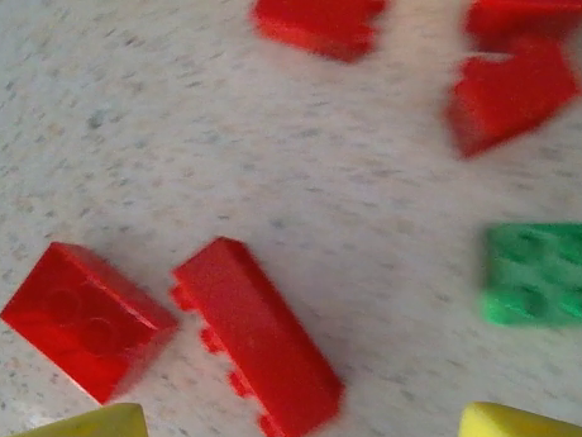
For the stubbier red brick at (87, 318), the width is 5.0 cm.
The range from the camera to the green square brick at (545, 271) is 14.7 cm.
Seen from the camera, the long red brick at (257, 340) lies at a depth of 14.7 cm.
